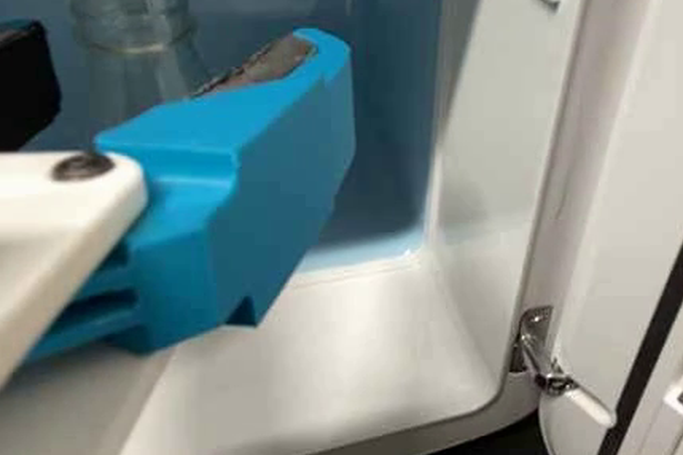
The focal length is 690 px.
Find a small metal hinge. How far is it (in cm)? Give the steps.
Pixel: (532, 358)
Edges: (524, 314), (549, 395)
Size in the image = √((549 − 524)² + (395 − 314)²) = 85 px
True size ≈ 2.7 cm
Distance = focal length × true size / size in the image = 690 × 2.7 / 85 = 21.9 cm
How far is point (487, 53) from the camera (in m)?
0.213
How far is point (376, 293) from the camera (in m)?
0.289
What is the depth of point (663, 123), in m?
0.164
